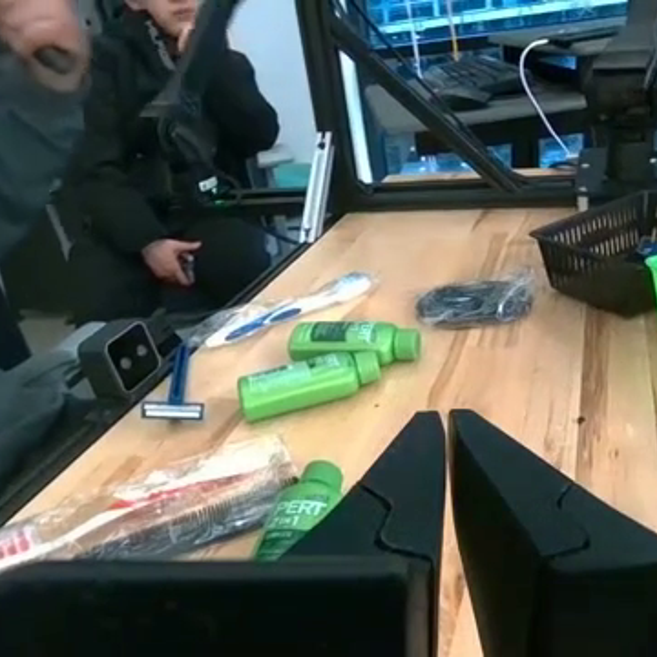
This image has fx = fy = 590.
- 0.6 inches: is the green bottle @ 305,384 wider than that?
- yes
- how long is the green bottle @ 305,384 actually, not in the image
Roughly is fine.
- 4 inches
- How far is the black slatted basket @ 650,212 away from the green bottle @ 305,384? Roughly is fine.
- 15 inches
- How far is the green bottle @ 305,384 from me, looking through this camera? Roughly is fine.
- 16 inches
